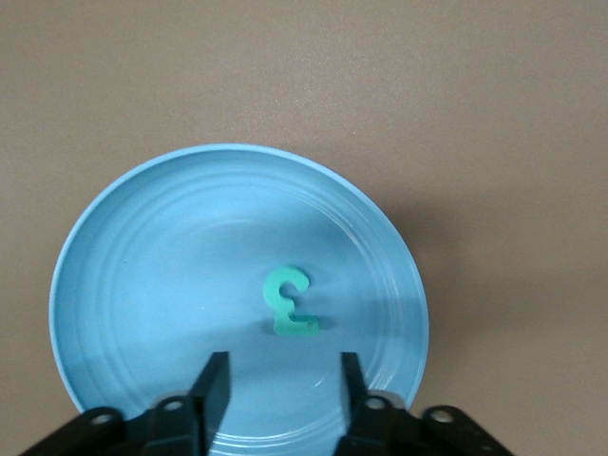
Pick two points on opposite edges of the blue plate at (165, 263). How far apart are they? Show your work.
Physical size ~ 19.2 cm
Edges: (50, 299), (424, 299)
Size in the image = 424 - 50 = 374 px
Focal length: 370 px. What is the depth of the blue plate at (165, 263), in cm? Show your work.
Distance from the camera = focal length * physical size / size in the image = 370 * 19.2 / 374 = 19.0 cm
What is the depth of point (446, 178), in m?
0.198
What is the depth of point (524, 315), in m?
0.211
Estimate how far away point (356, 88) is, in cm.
19.1
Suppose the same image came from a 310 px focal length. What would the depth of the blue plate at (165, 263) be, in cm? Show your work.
Distance from the camera = focal length * physical size / size in the image = 310 * 19.2 / 374 = 15.9 cm
